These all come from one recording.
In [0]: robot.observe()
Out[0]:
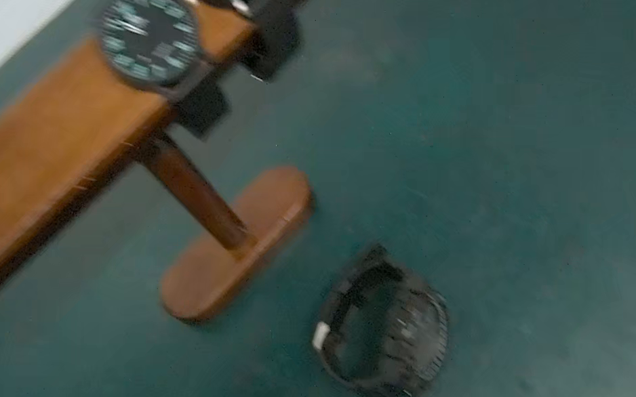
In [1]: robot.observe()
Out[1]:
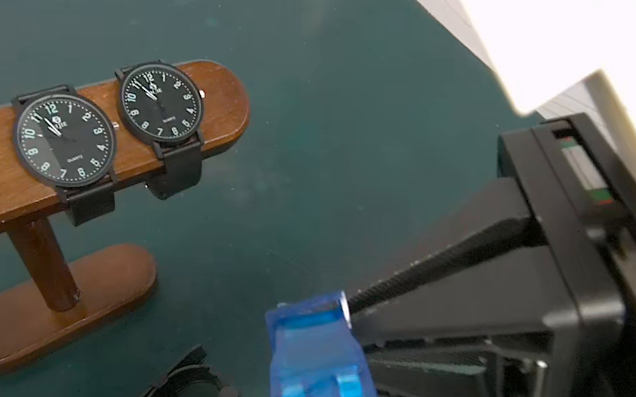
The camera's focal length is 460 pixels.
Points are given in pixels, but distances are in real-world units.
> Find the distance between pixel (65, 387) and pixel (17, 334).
distance from pixel (65, 387) to pixel (17, 334) is roughly 4.3 centimetres
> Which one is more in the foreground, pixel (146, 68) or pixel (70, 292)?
When pixel (146, 68) and pixel (70, 292) are compared by distance to the camera, the closer is pixel (146, 68).
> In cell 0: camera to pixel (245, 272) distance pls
The distance between the lens and pixel (245, 272) is 29.2 centimetres.
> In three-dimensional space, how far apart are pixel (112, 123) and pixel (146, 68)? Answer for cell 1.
Going straight from pixel (112, 123) to pixel (146, 68) covers 3.5 centimetres.
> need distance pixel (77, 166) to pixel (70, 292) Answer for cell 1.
As the crow flies, pixel (77, 166) to pixel (70, 292) is 12.4 centimetres.
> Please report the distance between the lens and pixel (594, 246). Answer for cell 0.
Pixel (594, 246) lies at roughly 25.2 centimetres from the camera.
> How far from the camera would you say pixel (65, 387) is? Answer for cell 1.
The range from the camera to pixel (65, 387) is 28.8 centimetres.
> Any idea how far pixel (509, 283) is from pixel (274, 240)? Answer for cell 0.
The Euclidean distance from pixel (509, 283) to pixel (274, 240) measures 14.5 centimetres.
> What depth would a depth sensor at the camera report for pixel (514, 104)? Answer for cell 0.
The estimated depth of pixel (514, 104) from the camera is 31.4 centimetres.
